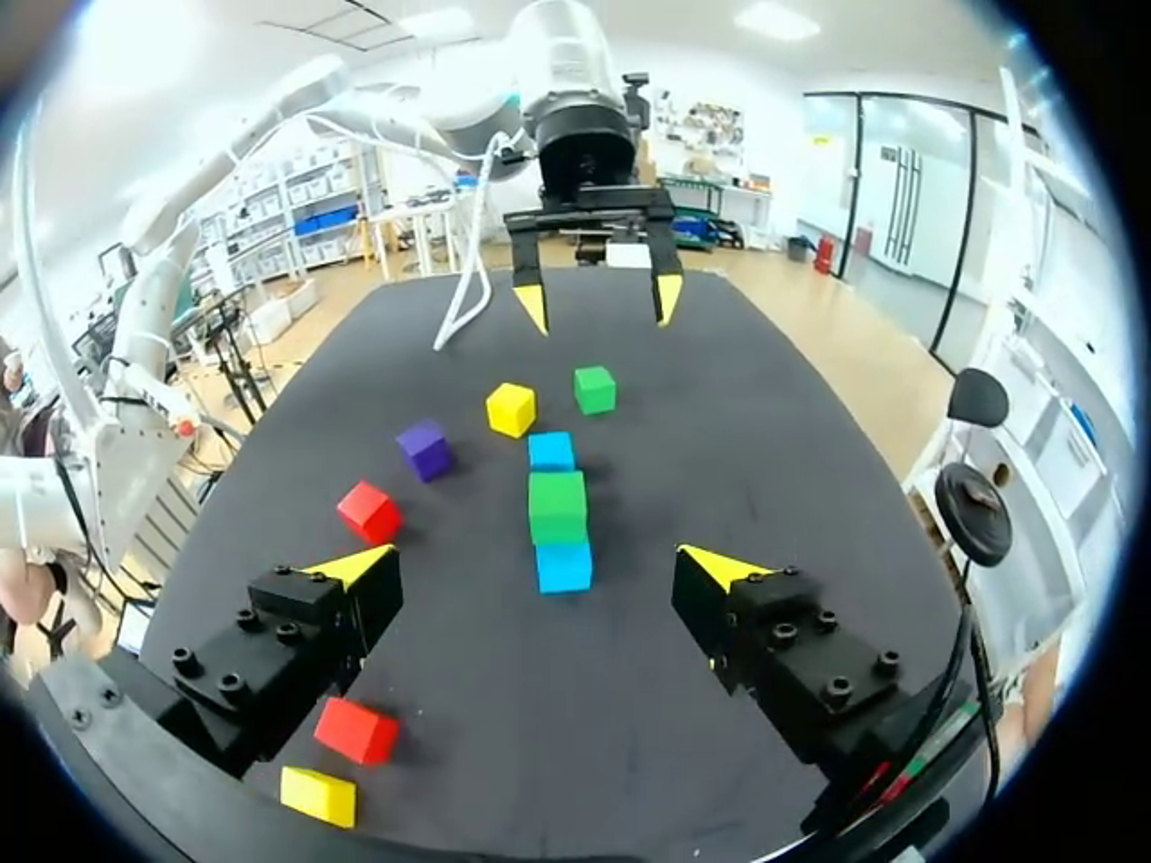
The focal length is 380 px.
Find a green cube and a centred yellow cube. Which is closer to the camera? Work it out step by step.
Green cube: at (558, 495), depth ≈ 19.8 cm
Centred yellow cube: at (513, 403), depth ≈ 31.2 cm
Comparison: 19.8 < 31.2
Closer: green cube
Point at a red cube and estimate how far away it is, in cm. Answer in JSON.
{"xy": [365, 511], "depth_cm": 22.6}
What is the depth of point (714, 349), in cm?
42.7
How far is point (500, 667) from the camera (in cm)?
17.6
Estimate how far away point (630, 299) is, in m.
0.545
